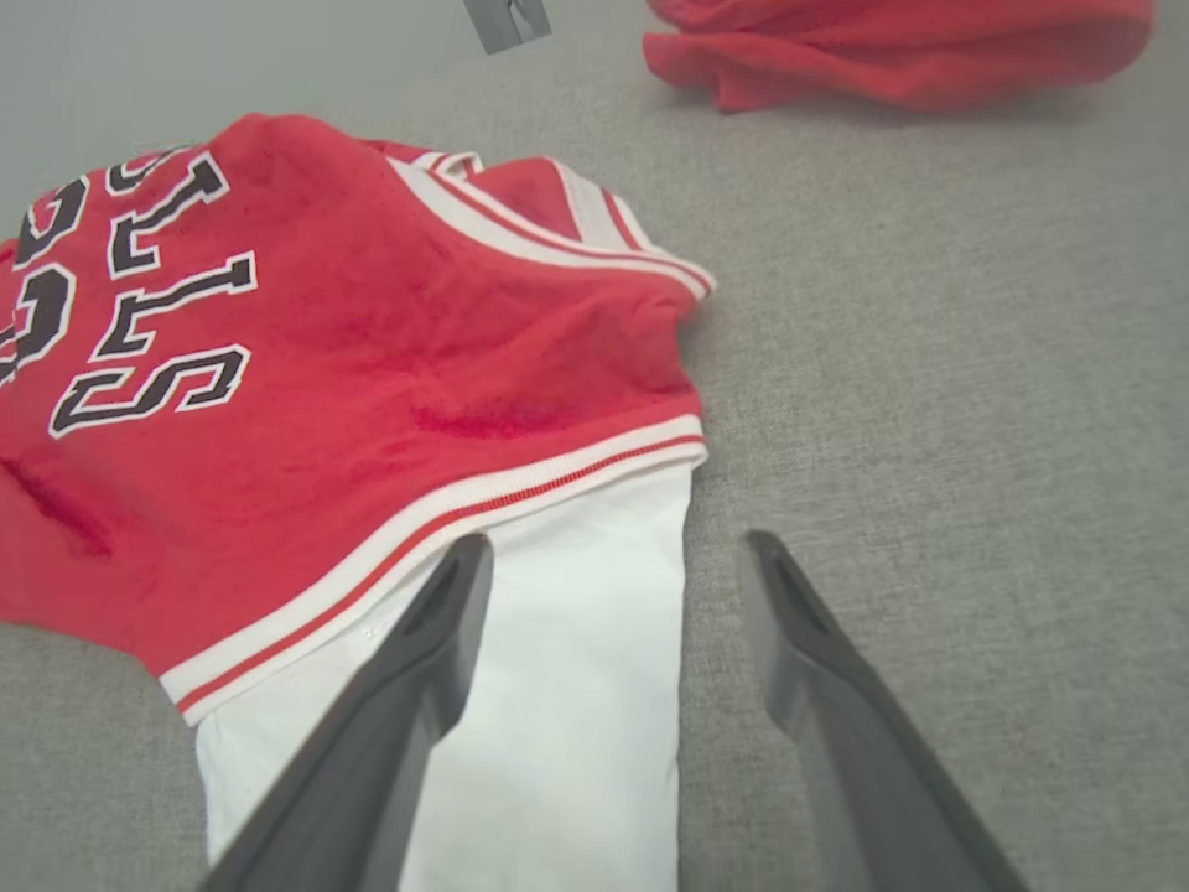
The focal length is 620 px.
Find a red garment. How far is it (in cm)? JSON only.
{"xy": [922, 53], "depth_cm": 18.6}
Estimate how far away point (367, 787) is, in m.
0.064
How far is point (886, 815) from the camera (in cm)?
5.9
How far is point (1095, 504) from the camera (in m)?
0.129
